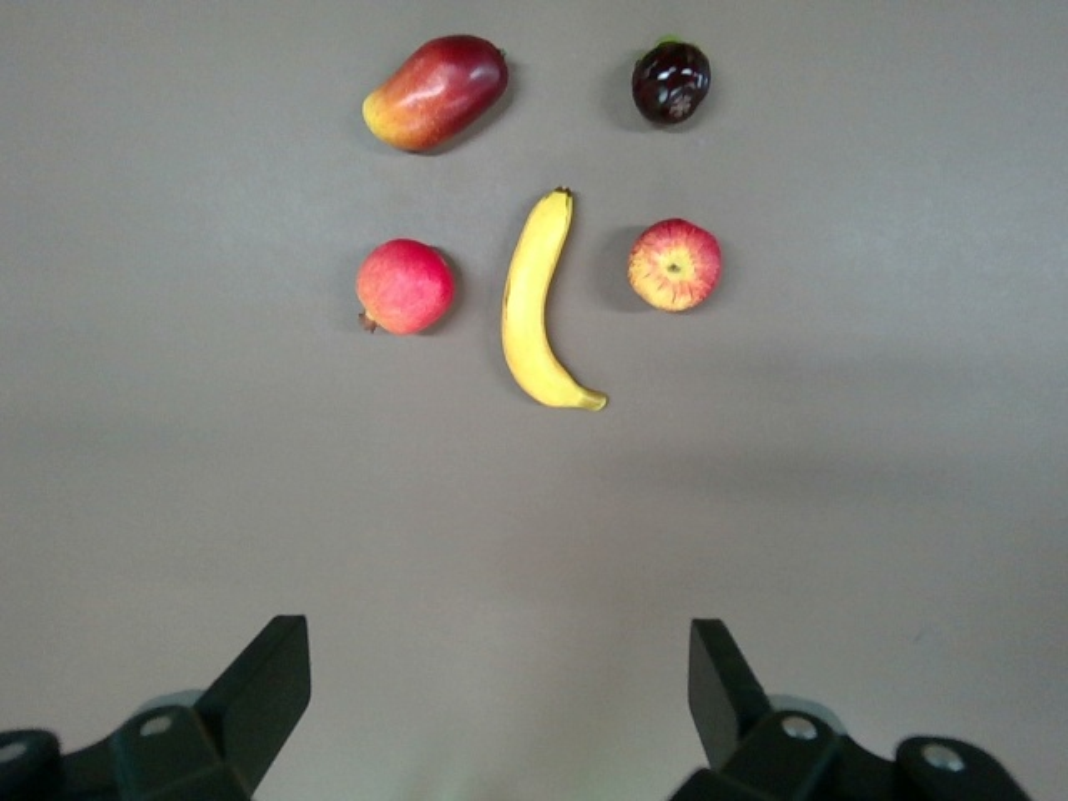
Input: Please determine how far apart the apple at column 673, row 262 and the banana at column 531, row 359 are.
a: 14 centimetres
b: 41 centimetres
c: 24 centimetres
Output: a
Input: Find the true width of the apple at column 673, row 262.
a: 4 centimetres
b: 7 centimetres
Output: b
Input: How far away from the viewer does the apple at column 673, row 262 sit?
a: 50 centimetres
b: 10 centimetres
c: 23 centimetres
d: 110 centimetres
Output: a
